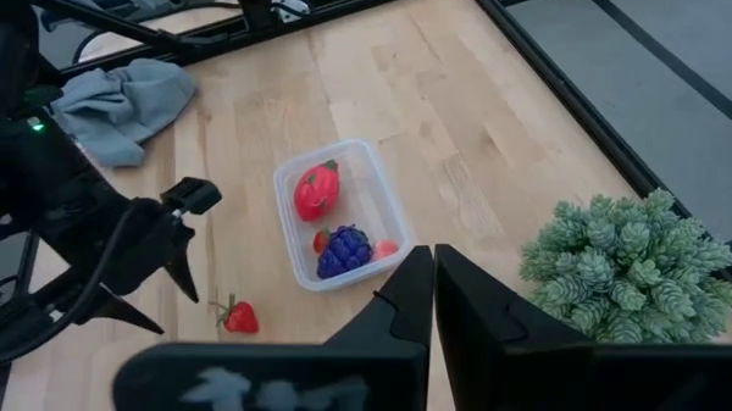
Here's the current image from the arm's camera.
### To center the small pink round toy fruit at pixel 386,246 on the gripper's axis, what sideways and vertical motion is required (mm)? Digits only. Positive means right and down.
[-17, 144]

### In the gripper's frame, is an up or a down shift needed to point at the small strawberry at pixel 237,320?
down

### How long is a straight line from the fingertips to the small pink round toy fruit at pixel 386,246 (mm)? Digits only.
312

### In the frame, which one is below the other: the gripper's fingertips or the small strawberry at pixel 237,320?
the small strawberry at pixel 237,320

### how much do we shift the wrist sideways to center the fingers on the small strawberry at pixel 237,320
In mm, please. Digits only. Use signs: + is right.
-168

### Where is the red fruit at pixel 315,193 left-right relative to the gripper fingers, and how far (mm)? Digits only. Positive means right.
-98

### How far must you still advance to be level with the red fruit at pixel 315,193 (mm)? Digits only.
326

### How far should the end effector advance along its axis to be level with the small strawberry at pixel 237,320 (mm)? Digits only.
233

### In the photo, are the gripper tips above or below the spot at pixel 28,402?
above

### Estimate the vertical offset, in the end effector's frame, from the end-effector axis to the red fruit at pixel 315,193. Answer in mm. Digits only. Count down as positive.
102

